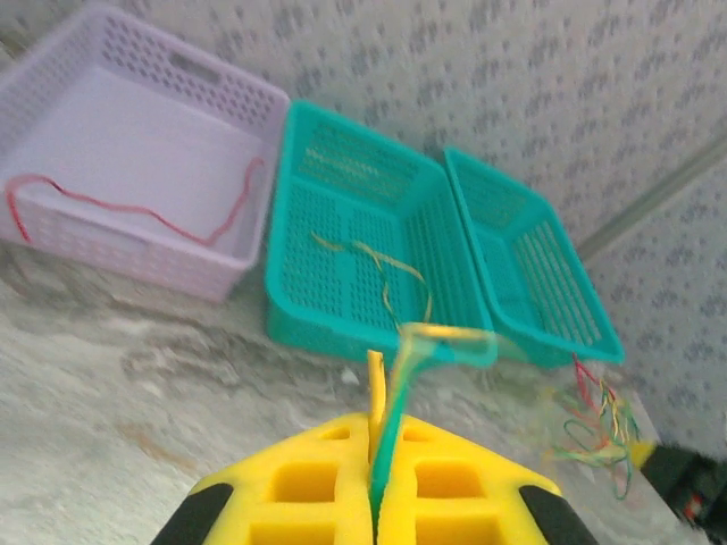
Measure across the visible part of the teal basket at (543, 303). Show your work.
True span ≈ 35.8 cm
Edge pixels: (471, 157), (571, 362)
Span in the image = √((571 - 471)² + (362 - 157)²) = 228 px
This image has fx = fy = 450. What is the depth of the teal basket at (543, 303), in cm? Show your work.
Depth = focal length × true span / span in the image = 450 × 35.8 / 228 = 70.7 cm
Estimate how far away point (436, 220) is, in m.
0.648
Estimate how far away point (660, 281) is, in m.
0.869
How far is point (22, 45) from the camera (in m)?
0.545
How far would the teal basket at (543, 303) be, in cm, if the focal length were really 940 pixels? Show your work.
Depth = focal length × true span / span in the image = 940 × 35.8 / 228 = 147.6 cm
